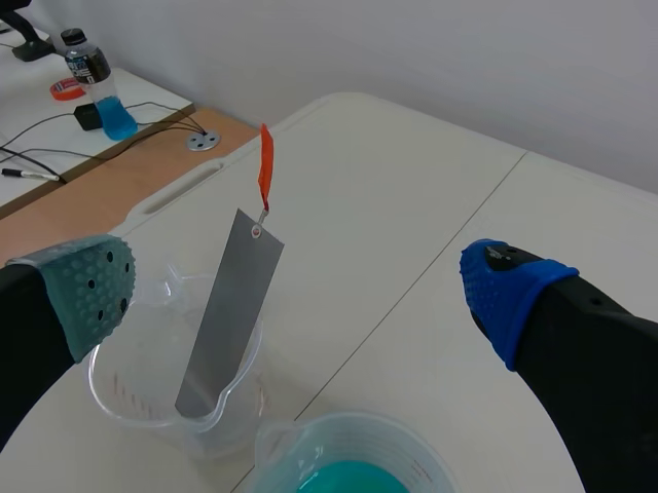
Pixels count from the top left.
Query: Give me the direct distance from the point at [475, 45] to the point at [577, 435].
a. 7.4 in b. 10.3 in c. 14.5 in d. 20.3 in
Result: d
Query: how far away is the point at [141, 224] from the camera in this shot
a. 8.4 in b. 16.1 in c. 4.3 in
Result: b
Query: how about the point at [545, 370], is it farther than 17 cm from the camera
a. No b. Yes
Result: a
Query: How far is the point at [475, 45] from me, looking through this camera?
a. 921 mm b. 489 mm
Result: b
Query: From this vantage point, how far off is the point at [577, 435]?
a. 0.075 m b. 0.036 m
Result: a
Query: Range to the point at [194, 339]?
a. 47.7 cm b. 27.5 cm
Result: b
